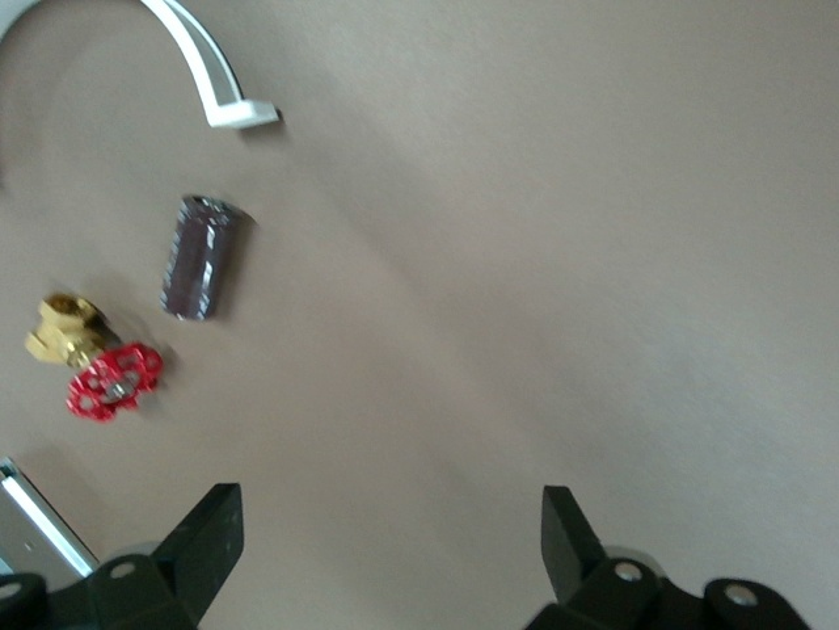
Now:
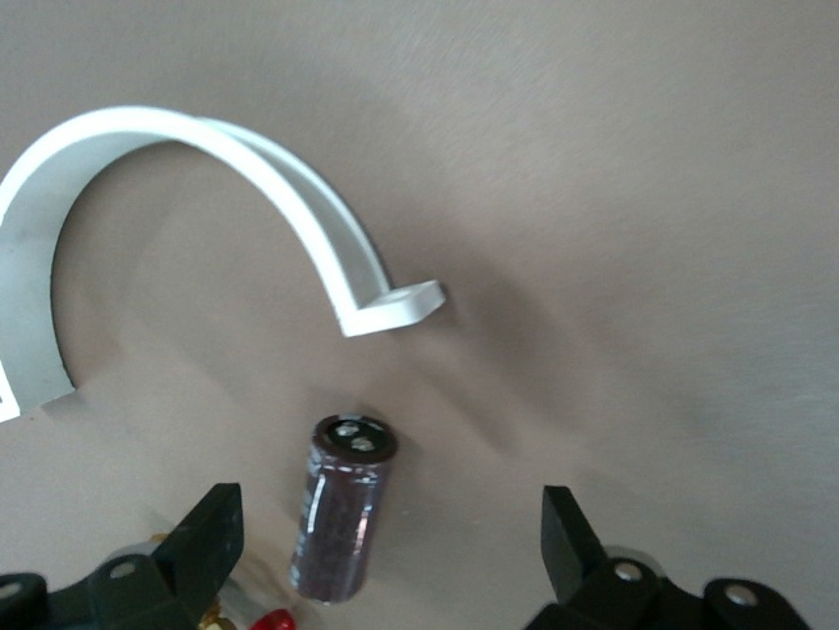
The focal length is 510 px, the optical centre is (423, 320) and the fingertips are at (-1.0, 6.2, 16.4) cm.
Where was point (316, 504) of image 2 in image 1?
[181, 240]
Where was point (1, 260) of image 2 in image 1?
out of view
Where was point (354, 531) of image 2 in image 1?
[206, 261]
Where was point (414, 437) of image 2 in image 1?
[256, 217]
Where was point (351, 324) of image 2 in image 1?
[214, 116]
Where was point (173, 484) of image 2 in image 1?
[72, 255]
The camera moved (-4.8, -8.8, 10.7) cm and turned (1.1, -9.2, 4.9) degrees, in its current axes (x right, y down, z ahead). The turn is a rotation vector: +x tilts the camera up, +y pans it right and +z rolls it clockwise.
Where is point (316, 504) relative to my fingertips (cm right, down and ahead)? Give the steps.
Same point in image 1: (181, 240)
Lens distortion: small
With the camera's turn undone = (181, 240) rotated by (-1.1, 9.2, -4.9) degrees = (270, 271)
Disparity in y = 271 - 504 = -233 px
Pixels from centre = 271 - 320 = -49 px
Depth = (focal length * move down - pixels from centre * move ahead) / disparity = (510 * (-8.8) - (-49) * 10.7) / (-233) = (-4488 - (-524.3)) / (-233) = -3963.7 / (-233) = 17.0 cm
Right of the camera = (x - centre x) * depth / focal length = (316 - 423) * 17.0 / 510 = -3.6 cm
Down from the camera = (y - centre y) * depth / focal length = (504 - 320) * 17.0 / 510 = 6.1 cm
Offset = (right, down, depth) - fingertips = (-3.6, 6.1, 17.0) - (-1.0, 6.2, 16.4) = (-2.6, -0.1, 0.6) cm
Between the fingers? maybe
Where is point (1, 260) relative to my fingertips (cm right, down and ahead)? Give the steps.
Same point in image 1: out of view, so can't triangulate
Estimated depth: about 18.8 cm
Right of the camera = (x - centre x) * depth / focal length = (1 - 423) * 18.8 / 510 = -15.6 cm
Down from the camera = (y - centre y) * depth / focal length = (260 - 320) * 18.8 / 510 = -2.2 cm
Offset = (right, down, depth) - fingertips = (-15.6, -2.2, 18.8) - (-1.0, 6.2, 16.4) = (-14.6, -8.4, 2.4) cm
Between the fingers? no
